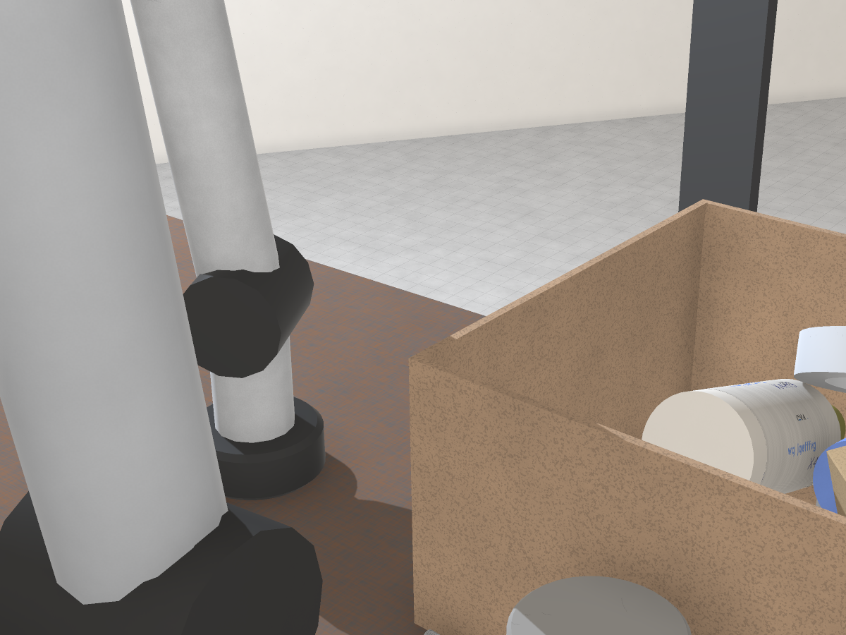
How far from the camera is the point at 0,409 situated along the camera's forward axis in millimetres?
998

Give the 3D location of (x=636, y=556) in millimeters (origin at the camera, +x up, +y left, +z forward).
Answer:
(-113, -101, 633)

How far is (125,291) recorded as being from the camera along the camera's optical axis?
47.5 cm

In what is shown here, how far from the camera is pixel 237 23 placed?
342.3 cm

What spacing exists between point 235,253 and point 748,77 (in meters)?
1.38

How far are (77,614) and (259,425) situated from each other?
33.7 cm

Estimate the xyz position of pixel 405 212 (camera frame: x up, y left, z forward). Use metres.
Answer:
(0.248, 0.043, 3.167)

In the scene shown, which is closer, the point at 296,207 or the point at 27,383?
the point at 27,383

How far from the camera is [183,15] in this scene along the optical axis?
30.18 inches

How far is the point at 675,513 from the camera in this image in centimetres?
60.8

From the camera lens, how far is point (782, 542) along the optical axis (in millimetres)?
574

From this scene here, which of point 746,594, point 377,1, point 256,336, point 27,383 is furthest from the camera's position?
point 377,1

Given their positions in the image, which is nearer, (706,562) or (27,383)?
(27,383)

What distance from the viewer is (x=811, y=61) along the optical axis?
12.807 ft

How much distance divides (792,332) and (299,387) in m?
0.37

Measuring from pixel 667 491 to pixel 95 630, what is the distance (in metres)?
0.26

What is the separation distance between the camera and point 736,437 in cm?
65.8
